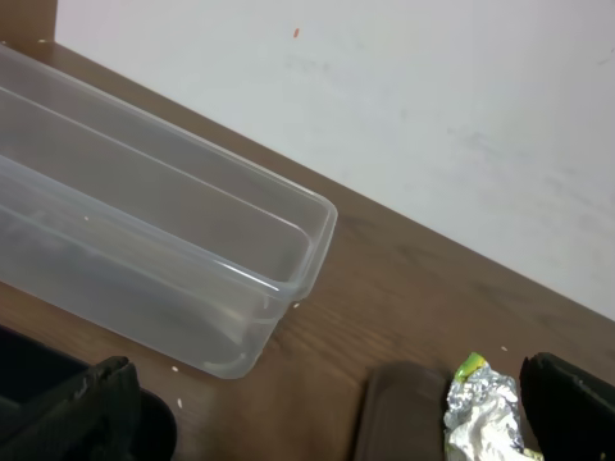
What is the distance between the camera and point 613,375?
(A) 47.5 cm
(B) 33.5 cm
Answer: A
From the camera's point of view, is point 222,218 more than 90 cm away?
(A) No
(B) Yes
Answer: A
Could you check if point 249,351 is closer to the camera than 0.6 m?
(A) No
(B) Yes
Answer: B
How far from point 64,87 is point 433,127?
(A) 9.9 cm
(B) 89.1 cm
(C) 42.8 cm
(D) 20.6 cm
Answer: C
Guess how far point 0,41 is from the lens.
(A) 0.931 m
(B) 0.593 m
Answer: B
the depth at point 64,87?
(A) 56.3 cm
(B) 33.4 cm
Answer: B
